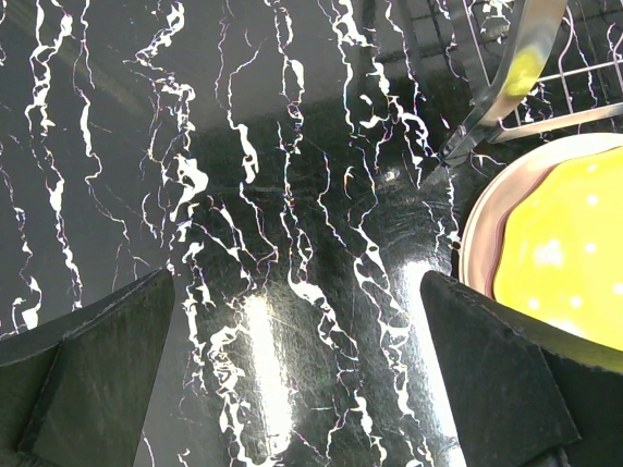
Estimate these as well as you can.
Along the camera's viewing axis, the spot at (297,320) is 13.7 inches out.
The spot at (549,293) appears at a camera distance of 11.4 inches.
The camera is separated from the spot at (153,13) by 15.1 inches.
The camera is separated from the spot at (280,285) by 13.9 inches.
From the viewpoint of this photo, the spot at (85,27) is 15.2 inches away.
